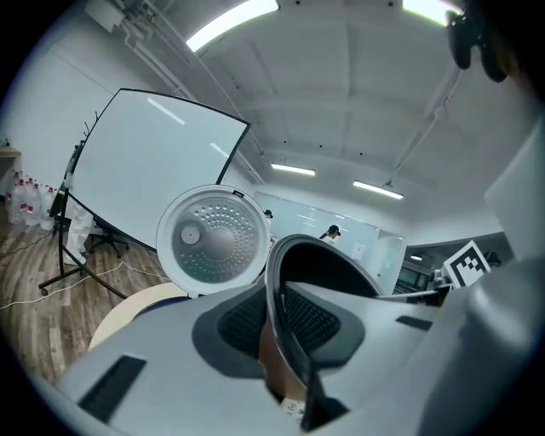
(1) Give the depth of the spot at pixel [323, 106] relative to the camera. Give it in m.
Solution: ~1.96 metres
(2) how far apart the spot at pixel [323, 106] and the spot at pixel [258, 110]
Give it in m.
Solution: ~1.57 metres
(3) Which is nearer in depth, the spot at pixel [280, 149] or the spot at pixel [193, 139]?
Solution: the spot at pixel [193, 139]
